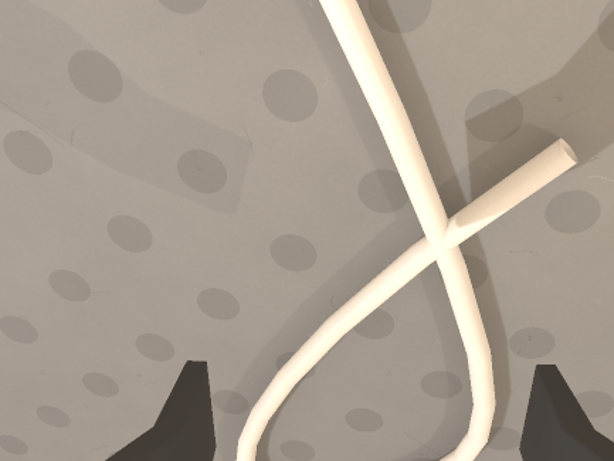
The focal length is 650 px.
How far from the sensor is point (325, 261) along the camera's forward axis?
0.18 metres

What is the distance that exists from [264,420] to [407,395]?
50 mm

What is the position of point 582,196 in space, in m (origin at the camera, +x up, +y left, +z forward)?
(0.008, -0.067, 0.154)

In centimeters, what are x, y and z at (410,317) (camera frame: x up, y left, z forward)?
(-2.5, -3.0, 18.8)

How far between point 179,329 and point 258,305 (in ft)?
0.10

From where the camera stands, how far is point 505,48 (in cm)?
13.7

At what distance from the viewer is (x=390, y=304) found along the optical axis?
0.19 meters

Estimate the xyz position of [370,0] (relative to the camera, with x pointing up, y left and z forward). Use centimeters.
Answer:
(4.8, -1.3, 13.7)

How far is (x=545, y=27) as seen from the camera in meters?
0.13

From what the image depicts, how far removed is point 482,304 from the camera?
180 millimetres

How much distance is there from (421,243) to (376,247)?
14 millimetres

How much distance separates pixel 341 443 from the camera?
0.23 meters

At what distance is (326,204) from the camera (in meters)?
0.17

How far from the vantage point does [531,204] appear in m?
0.16

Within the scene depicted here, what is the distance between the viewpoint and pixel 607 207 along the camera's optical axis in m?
0.15
